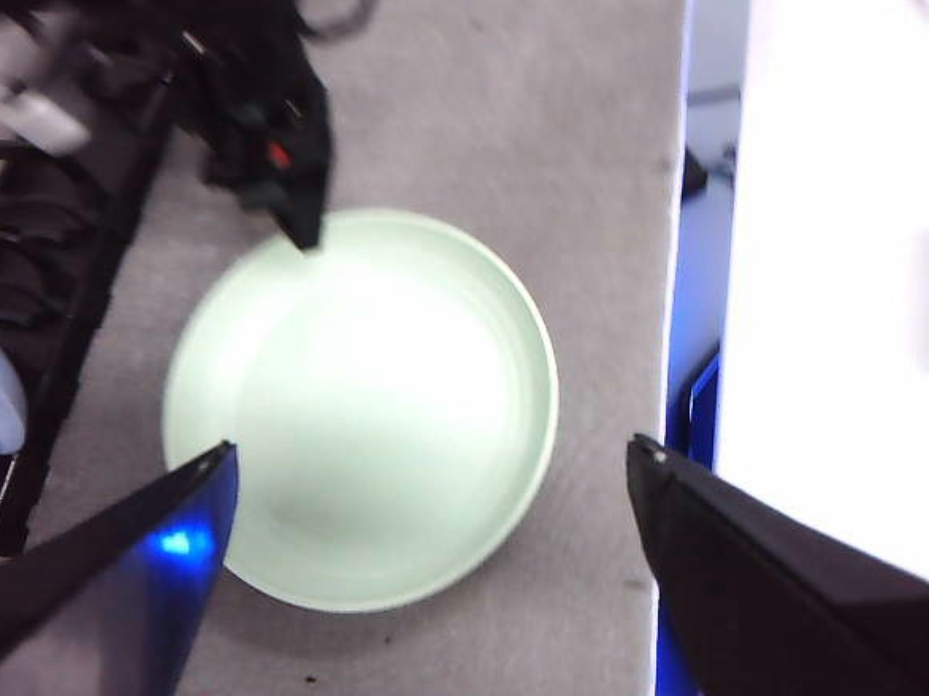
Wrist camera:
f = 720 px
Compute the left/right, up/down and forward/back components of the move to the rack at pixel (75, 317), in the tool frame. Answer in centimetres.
21.6 cm to the left, 8.2 cm down, 29.3 cm forward.

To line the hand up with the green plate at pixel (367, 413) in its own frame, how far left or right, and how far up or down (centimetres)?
3.5 cm to the left, 10.6 cm down.

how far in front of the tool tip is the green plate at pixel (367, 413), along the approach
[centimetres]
21.7 cm.

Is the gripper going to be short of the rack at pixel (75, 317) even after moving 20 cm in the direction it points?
Yep.

